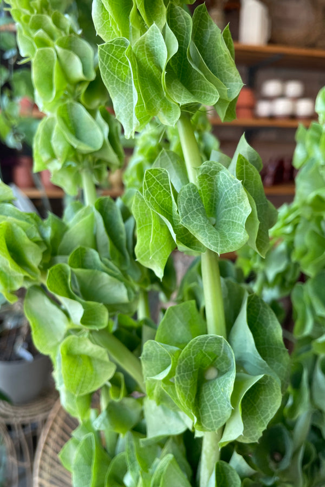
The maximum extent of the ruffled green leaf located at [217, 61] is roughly 5.5 cm.
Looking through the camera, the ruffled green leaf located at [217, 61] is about 27.7 cm away.
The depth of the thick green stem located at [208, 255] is 28.1 cm.
